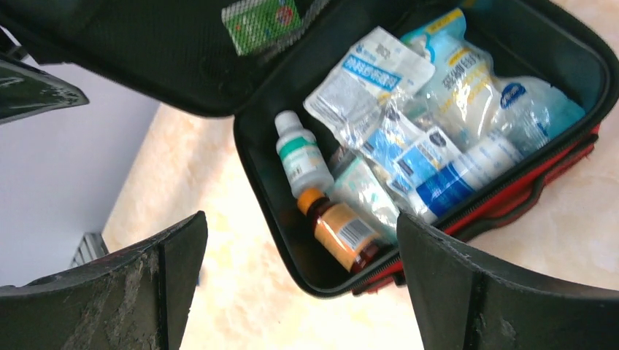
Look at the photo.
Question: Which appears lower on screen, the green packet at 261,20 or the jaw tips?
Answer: The jaw tips

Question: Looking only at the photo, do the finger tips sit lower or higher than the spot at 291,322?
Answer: Higher

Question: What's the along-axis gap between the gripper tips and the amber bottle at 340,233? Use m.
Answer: About 0.060 meters

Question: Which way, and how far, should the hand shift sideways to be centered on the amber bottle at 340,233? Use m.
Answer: Right 0.031 meters

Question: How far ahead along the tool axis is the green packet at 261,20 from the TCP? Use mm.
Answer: About 186 millimeters

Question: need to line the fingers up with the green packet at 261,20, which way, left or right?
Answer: Left

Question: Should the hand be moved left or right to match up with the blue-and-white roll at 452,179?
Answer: Right

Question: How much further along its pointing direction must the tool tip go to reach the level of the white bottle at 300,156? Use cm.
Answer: About 14.9 centimeters

